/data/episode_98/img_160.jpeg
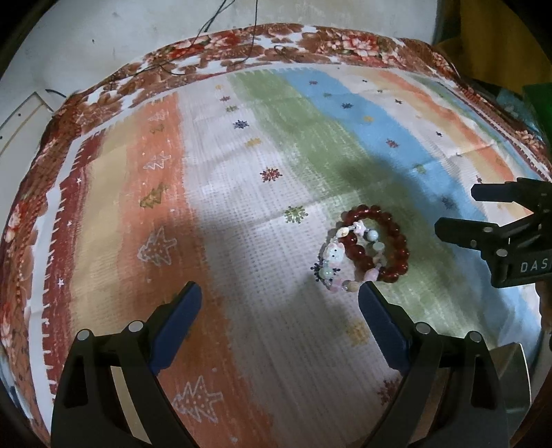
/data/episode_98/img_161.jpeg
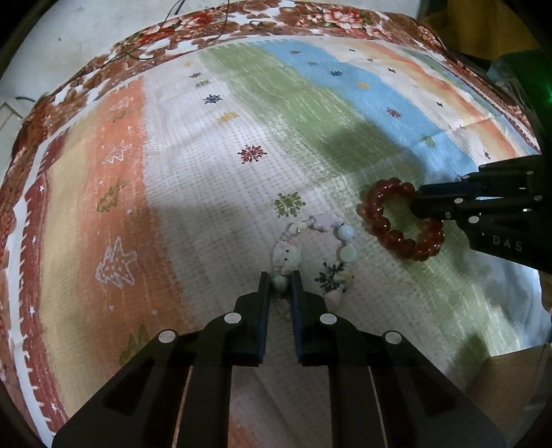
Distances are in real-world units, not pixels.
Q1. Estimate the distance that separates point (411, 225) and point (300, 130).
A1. 0.128 m

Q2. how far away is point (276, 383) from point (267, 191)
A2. 0.125 m

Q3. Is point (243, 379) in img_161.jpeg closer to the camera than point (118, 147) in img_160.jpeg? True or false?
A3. true

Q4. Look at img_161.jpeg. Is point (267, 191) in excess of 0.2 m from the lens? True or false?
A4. false

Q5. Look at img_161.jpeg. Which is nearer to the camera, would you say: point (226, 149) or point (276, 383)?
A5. point (276, 383)

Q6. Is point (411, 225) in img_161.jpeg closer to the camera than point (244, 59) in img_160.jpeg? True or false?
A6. true

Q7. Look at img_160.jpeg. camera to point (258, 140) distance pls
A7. 0.256 m

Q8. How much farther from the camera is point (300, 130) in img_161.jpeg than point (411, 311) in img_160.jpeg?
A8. 0.038 m

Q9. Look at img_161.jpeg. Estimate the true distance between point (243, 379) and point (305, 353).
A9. 0.056 m

